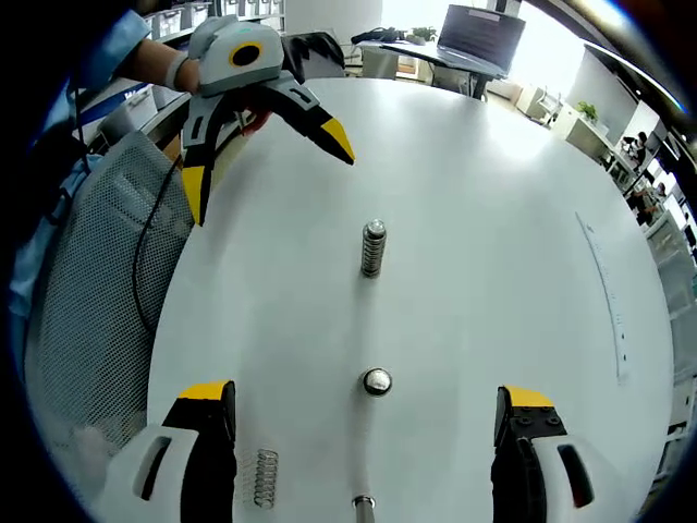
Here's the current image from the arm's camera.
[INFO] the spot at pixel [320, 301] range from camera: 0.182 m
[INFO] closer to camera (the spot at pixel [283, 377] vs the spot at pixel [271, 281]): The spot at pixel [283, 377]
[INFO] camera depth of the spot at pixel [245, 405]: 0.142 m
[INFO] sensor-to-spot at pixel [190, 345] distance: 0.158 m
[INFO] the spot at pixel [349, 288] depth: 0.188 m
